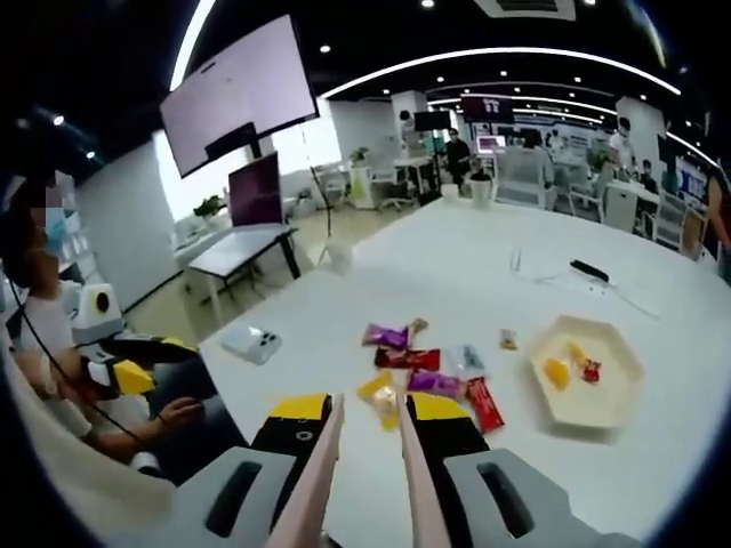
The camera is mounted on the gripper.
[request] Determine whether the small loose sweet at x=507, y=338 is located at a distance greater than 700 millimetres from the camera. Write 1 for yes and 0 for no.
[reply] 0
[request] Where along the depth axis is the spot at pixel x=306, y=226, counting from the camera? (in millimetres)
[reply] 3910 millimetres
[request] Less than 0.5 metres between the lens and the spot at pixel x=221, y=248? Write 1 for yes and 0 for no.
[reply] 0
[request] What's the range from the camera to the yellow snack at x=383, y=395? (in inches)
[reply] 11.1 inches
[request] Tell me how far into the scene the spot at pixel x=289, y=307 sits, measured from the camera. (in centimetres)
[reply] 52.3 centimetres
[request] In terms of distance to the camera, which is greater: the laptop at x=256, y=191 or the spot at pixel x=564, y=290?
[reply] the laptop at x=256, y=191
